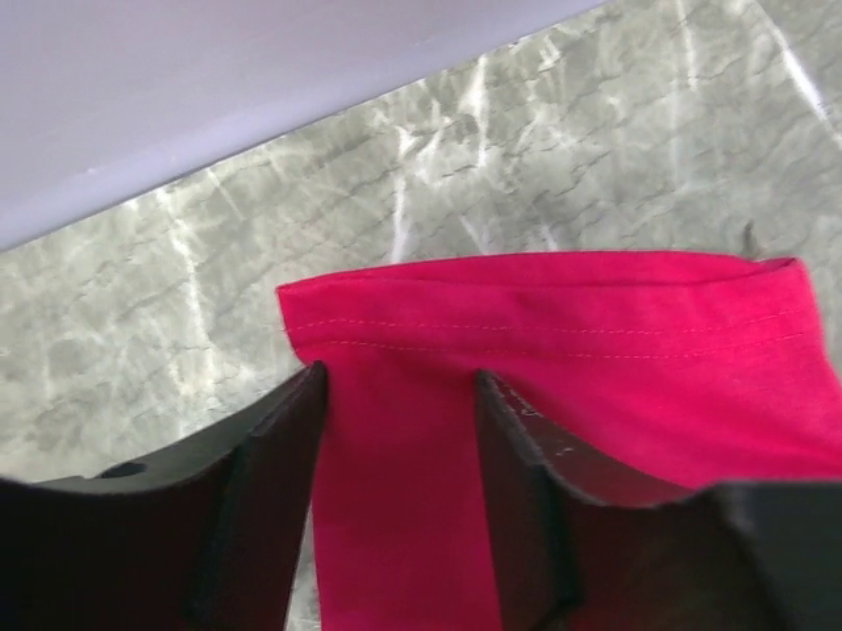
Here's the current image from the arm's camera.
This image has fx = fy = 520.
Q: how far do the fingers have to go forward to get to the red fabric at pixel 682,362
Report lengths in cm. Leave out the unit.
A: 0.7
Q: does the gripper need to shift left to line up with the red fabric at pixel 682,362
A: Nope.
